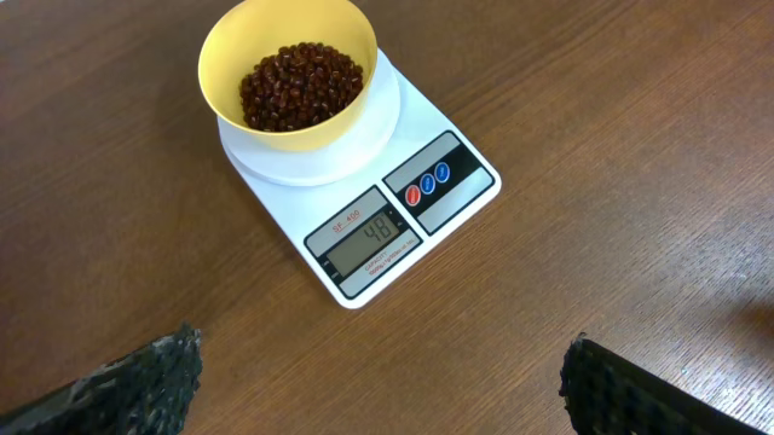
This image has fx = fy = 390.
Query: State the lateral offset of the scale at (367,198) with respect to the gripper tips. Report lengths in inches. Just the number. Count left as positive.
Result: 0.6
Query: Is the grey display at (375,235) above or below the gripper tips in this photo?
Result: above
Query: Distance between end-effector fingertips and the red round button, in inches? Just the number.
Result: 8.1
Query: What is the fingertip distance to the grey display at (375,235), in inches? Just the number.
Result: 7.5
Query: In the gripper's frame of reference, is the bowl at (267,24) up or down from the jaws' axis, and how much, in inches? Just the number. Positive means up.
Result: 2.9
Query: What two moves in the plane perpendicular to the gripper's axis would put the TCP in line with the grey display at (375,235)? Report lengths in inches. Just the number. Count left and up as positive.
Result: [0.3, -2.5]
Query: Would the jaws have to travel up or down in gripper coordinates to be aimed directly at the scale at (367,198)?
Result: down
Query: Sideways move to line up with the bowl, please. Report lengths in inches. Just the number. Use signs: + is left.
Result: 3.5
